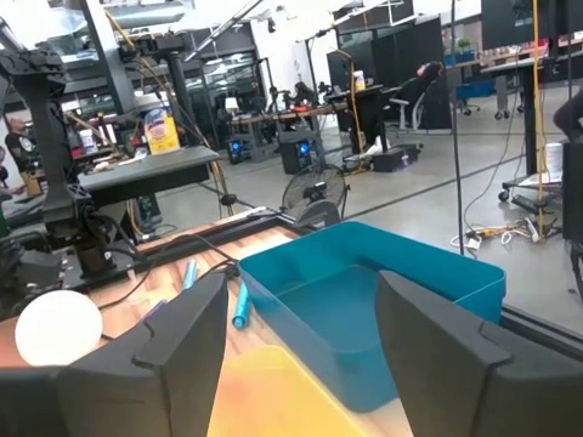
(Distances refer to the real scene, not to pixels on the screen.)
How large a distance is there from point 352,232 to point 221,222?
0.41 metres

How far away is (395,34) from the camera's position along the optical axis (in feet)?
16.02

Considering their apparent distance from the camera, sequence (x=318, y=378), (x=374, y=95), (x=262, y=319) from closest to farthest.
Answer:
(x=318, y=378) → (x=262, y=319) → (x=374, y=95)

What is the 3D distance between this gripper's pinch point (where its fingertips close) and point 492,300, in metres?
0.29

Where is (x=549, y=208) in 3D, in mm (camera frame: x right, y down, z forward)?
(1736, -69, 2746)

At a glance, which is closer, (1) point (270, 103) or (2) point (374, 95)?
(2) point (374, 95)

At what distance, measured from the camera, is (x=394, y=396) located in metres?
0.33

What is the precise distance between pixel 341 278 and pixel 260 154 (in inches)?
231.42

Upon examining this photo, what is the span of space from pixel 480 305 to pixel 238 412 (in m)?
0.22

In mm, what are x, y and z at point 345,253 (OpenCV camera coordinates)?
(77, 50, 577)

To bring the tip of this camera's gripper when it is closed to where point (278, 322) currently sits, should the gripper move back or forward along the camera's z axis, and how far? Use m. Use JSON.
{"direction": "forward", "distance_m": 0.310}

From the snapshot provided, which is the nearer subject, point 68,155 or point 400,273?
point 400,273

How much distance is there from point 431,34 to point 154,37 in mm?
4467

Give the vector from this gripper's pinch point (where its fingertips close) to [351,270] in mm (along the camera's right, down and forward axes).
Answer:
(81, 55, 460)

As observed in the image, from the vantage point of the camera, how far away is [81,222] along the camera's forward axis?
26.00 inches

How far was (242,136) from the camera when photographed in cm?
611.7

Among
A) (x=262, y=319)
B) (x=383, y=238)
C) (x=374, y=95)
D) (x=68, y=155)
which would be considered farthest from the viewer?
(x=374, y=95)

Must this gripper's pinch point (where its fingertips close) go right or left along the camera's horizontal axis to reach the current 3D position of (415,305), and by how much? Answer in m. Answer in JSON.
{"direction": "right", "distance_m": 0.023}

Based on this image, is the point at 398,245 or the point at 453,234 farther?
the point at 453,234

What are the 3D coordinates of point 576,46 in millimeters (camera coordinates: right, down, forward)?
(1741, -1053, 2513)

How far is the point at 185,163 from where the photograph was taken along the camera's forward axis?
40.32 inches

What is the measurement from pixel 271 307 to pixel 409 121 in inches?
219.44

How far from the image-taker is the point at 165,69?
4.648 ft

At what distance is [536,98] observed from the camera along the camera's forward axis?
2.79 metres

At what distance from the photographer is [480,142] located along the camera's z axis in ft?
17.05

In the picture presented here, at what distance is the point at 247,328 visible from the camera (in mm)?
475

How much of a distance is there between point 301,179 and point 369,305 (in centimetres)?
265.6
